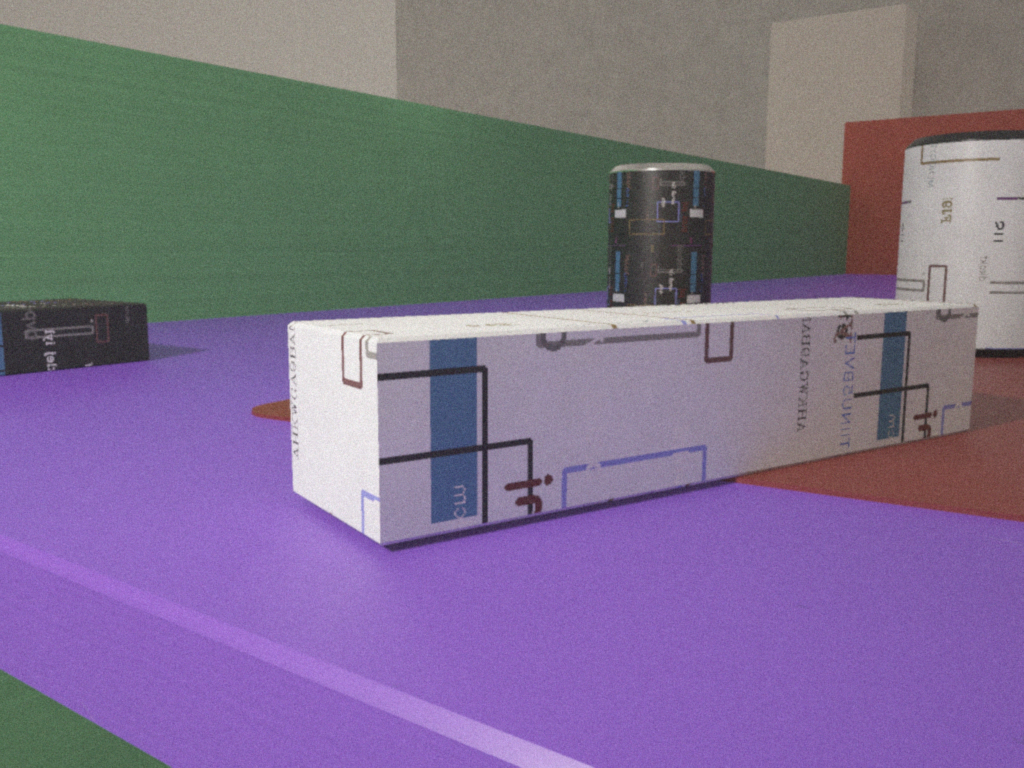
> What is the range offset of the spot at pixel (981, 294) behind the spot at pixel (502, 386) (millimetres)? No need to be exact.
272mm behind.
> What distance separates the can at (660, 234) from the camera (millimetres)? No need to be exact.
Depth: 615mm.
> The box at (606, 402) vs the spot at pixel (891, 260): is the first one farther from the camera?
no
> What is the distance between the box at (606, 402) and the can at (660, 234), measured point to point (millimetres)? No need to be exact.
Around 446mm.
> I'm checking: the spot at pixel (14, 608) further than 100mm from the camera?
yes
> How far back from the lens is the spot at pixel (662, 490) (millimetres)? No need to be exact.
Close to 203mm.
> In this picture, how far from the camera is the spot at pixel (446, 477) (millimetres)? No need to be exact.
Close to 170mm.
